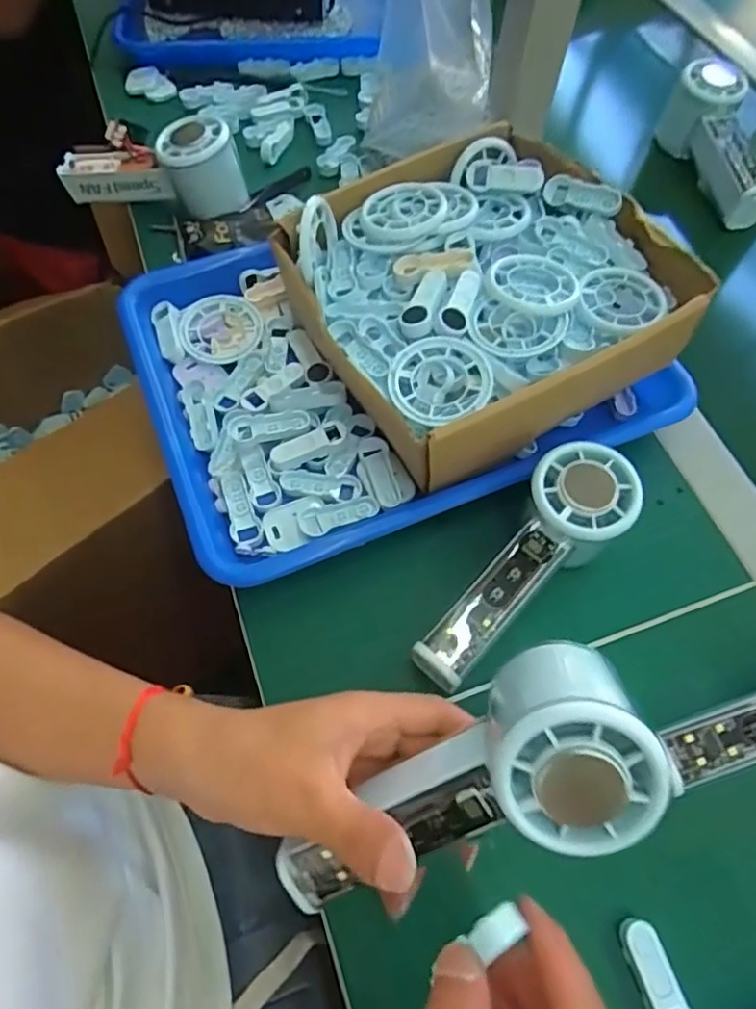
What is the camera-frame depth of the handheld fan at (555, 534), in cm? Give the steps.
Edges: (411, 658), (627, 458)
True size across the line of sight: about 16.4 cm
Apparent size = sqrt((627 - 411)^2 + (658 - 458)^2) = 294 px
Focal length: about 600 px
Distance = focal length * true size / apparent size = 600 * 16.4 / 294 = 33.5 cm
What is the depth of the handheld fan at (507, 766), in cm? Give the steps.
Edges: (306, 913), (628, 696)
True size across the line of sight: about 16.1 cm
Apparent size = sqrt((628 - 306)^2 + (913 - 696)^2) = 388 px
Distance = focal length * true size / apparent size = 600 * 16.1 / 388 = 24.9 cm
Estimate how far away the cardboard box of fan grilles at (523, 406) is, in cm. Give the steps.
Edges: (337, 376), (634, 201)
True size across the line of sight: about 22.1 cm
Apparent size = sqrt((634 - 337)^2 + (376 - 201)^2) = 345 px
Distance = focal length * true size / apparent size = 600 * 22.1 / 345 = 38.4 cm
